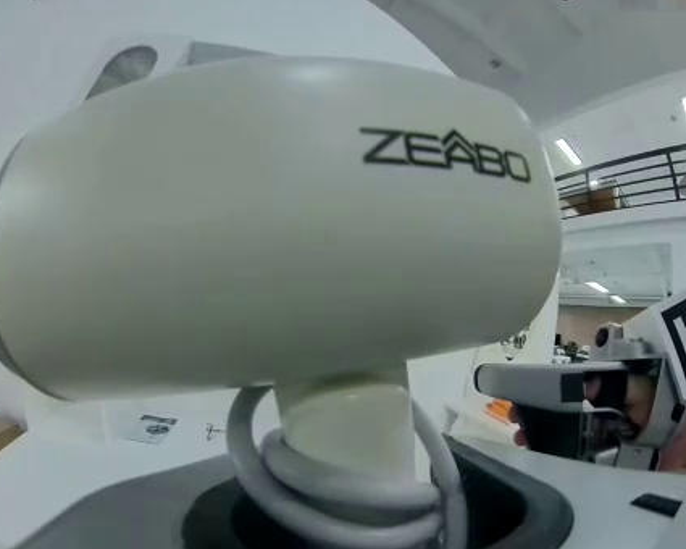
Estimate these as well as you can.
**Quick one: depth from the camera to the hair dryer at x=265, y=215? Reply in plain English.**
In this image, the depth of the hair dryer at x=265, y=215 is roughly 1.9 in.

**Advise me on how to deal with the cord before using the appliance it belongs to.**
Unwind the cord gently from around the handle, without yanking it, before plugging it in.

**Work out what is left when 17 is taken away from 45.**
Taking 17 away from 45 leaves 28.

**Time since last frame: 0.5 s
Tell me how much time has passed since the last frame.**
0.5 seconds have passed since the last frame.

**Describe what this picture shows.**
A large off-white hair dryer with its cord wrapped around its handle fills most of the view, with a hand holding a gripper-like device at the right and a railed balcony in the background.

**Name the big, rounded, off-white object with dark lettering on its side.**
It is a hair dryer.

